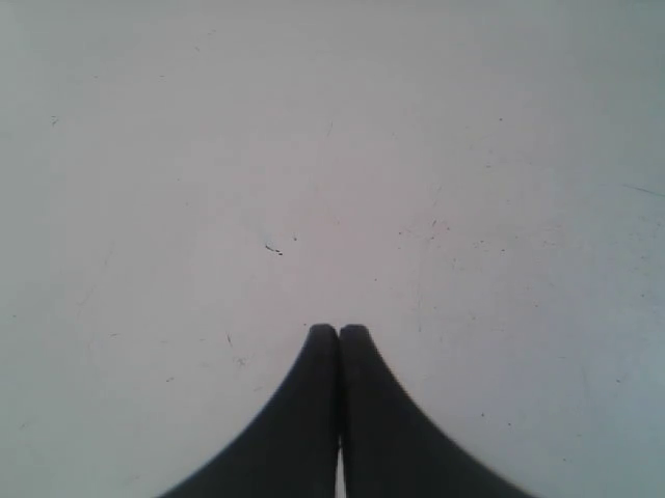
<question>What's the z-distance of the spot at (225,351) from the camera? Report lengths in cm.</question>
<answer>Looks like 25.3 centimetres.</answer>
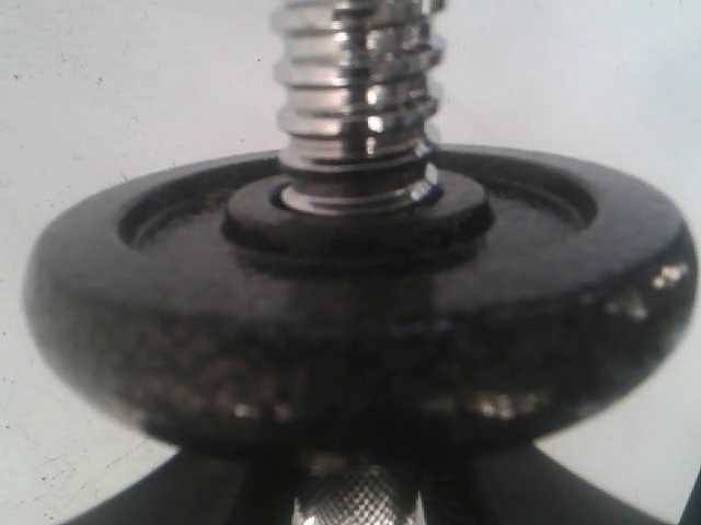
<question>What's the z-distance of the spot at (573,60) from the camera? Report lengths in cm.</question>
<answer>Looks like 22.7 centimetres.</answer>
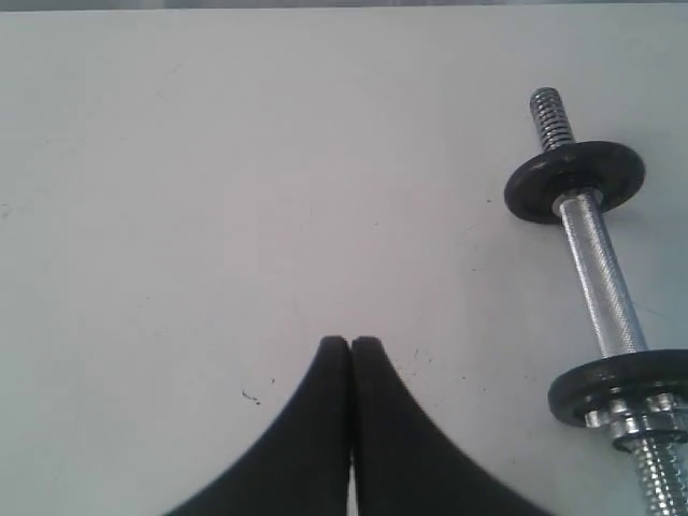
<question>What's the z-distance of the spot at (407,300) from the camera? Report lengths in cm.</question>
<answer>Looks like 36.5 centimetres.</answer>
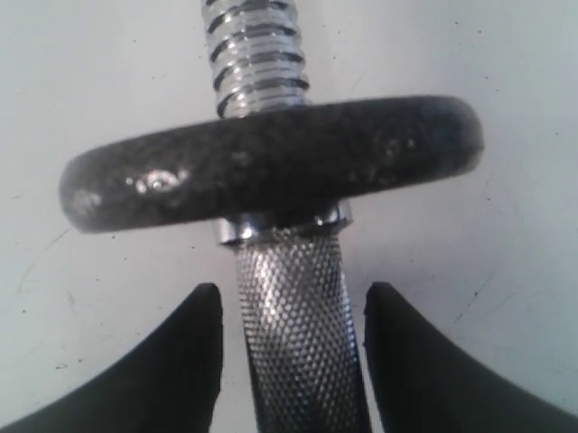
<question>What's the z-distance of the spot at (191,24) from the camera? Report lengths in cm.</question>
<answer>Looks like 17.1 centimetres.</answer>
